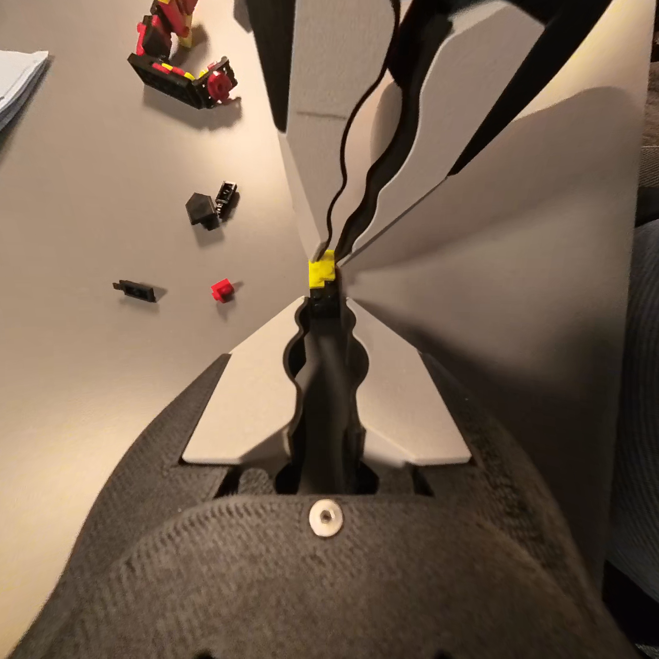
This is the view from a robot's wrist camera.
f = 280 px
<question>How long would a straight line from the point at (199, 0) to the plain beige table at (89, 356) be in centimeters? Roughly is fine. Format: JSON</question>
<answer>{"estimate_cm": 29}</answer>
<question>What's the camera depth reading for the point at (13, 387) in centimeters? Roughly is fine. Format: JSON</question>
<answer>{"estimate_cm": 14}</answer>
<question>Does the plain beige table at (89, 356) fall at a range of less than 7 cm from the camera? Format: JSON</question>
<answer>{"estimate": false}</answer>
<question>10 cm: is the point at (199, 0) farther than that from the camera? Format: JSON</question>
<answer>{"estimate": true}</answer>
<question>I'd like the distance from the camera to the point at (570, 235). Answer in centimeters. Roughly is fine. Format: JSON</question>
<answer>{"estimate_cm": 17}</answer>
<question>Need the closer of the point at (151, 106) and the point at (413, 339) to the camera. Format: JSON</question>
<answer>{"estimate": "point at (413, 339)"}</answer>
<question>What's the z-distance of the point at (565, 190) from the camera in centimeters? Roughly is fine. Format: JSON</question>
<answer>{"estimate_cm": 18}</answer>
<question>Depth estimate for the point at (429, 163), please. Answer in centimeters. Roughly is fine. Format: JSON</question>
<answer>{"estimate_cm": 10}</answer>
